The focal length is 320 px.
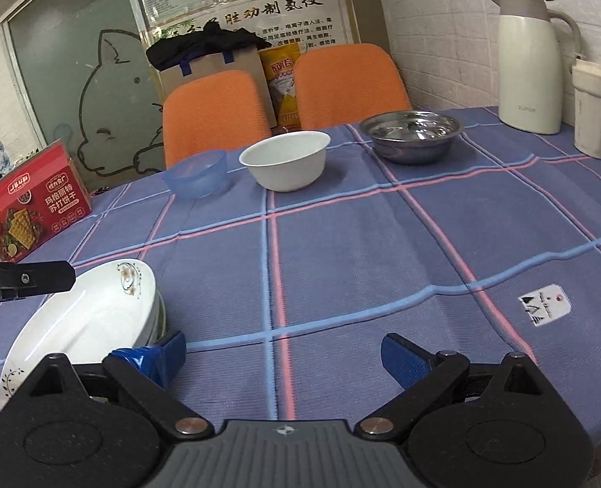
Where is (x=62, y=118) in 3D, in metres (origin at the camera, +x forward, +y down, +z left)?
(1.245, -0.696, 1.262)

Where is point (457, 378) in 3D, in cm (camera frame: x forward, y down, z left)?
(7.3, 3.6, -4.3)

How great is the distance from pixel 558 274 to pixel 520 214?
8.6cm

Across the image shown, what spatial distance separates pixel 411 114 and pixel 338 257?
27.5 centimetres

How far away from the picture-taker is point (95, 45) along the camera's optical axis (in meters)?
1.064

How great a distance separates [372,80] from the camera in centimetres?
89.1

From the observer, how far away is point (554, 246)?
20.5 centimetres

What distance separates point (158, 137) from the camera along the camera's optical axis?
4.608 feet

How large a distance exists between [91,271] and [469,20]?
0.940m

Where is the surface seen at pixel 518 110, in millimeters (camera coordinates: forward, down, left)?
(402, -227, -366)

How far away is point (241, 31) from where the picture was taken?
1105mm

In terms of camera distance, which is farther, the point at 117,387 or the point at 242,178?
the point at 242,178

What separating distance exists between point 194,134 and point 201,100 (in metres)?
0.111

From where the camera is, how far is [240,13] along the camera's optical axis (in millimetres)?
1075

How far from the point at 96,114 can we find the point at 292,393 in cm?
169.8

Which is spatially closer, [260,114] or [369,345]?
[369,345]

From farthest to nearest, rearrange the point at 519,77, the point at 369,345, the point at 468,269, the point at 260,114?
the point at 260,114
the point at 519,77
the point at 468,269
the point at 369,345

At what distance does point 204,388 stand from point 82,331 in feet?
0.460

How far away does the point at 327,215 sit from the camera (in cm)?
31.3

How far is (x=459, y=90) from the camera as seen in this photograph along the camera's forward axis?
30.73 inches

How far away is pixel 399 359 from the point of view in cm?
11.0

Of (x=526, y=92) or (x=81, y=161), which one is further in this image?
(x=81, y=161)

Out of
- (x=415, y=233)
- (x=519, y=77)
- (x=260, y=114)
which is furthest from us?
(x=260, y=114)
